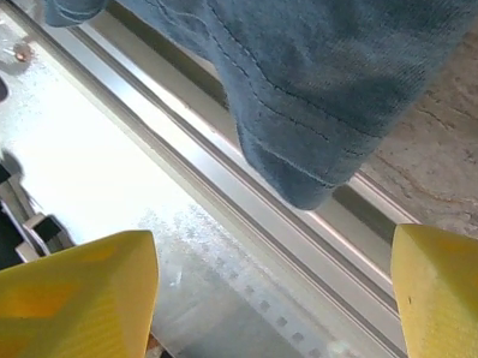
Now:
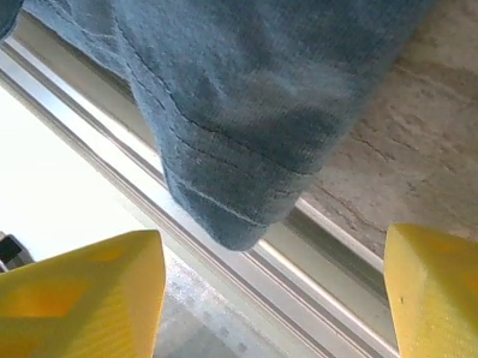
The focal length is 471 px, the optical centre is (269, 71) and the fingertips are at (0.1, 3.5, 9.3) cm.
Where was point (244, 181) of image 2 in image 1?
[318, 142]
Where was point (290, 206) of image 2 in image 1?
[355, 168]
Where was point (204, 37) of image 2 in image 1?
[297, 10]
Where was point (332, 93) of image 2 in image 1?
[408, 61]
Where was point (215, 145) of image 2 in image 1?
[295, 109]
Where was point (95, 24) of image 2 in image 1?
[180, 3]
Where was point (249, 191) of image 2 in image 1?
[322, 152]
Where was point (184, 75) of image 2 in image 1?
[272, 44]
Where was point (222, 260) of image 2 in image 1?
[269, 232]
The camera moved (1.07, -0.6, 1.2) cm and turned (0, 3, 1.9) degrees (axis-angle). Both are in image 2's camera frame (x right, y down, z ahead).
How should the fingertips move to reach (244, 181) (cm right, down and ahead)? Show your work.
Same point in image 1: (318, 142)
Lens distortion: small
With the camera's turn undone = (318, 142) rotated by (0, -3, -1.9) degrees = (296, 140)
Disparity in x = 296 - 244 = 52 px
Pixels from centre = 296 - 269 = 27 px
Depth = (focal length * move right - pixels from centre * move ahead) / disparity = (471 * 1.07 - 27 * 1.2) / 52 = (503.97 - 32.4) / 52 = 471.57 / 52 = 9.1 cm
Right of the camera = (x - centre x) * depth / focal length = (244 - 269) * 9.1 / 471 = -0.5 cm
Down from the camera = (y - centre y) * depth / focal length = (181 - 71) * 9.1 / 471 = 2.1 cm
Offset = (right, down, depth) - fingertips = (-0.5, 2.1, 9.1) - (0.1, 3.5, 9.3) = (-0.6, -1.4, -0.2) cm
Would closing now pinch that exact spot? maybe
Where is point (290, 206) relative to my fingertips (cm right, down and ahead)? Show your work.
Same point in image 1: (355, 168)
Lens distortion: small
With the camera's turn undone = (355, 168) rotated by (0, -3, -1.9) degrees = (333, 165)
Disparity in x = 333 - 290 = 43 px
Pixels from centre = 333 - 269 = 64 px
Depth = (focal length * move right - pixels from centre * move ahead) / disparity = (471 * 1.07 - 64 * 1.2) / 43 = (503.97 - 76.8) / 43 = 427.17 / 43 = 9.9 cm
Right of the camera = (x - centre x) * depth / focal length = (290 - 269) * 9.9 / 471 = 0.4 cm
Down from the camera = (y - centre y) * depth / focal length = (206 - 71) * 9.9 / 471 = 2.8 cm
Offset = (right, down, depth) - fingertips = (0.4, 2.8, 9.9) - (0.1, 3.5, 9.3) = (0.3, -0.7, 0.6) cm
Would closing now pinch that exact spot? maybe
